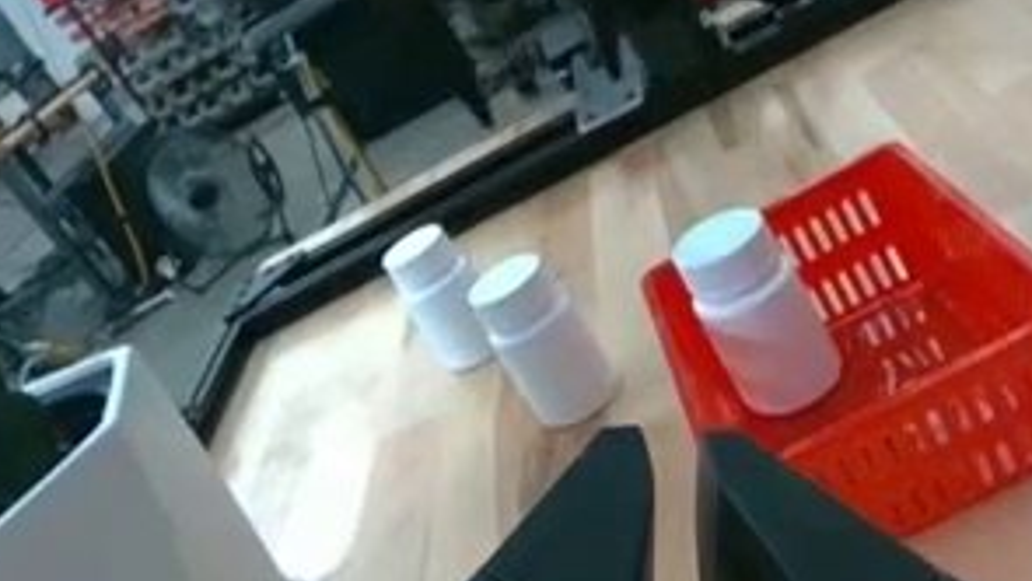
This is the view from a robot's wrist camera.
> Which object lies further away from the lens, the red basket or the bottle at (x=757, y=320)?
The bottle, it's more distant.
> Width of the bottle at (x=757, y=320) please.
4.0 centimetres
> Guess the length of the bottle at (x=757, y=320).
I make the bottle at (x=757, y=320) about 7.9 centimetres.
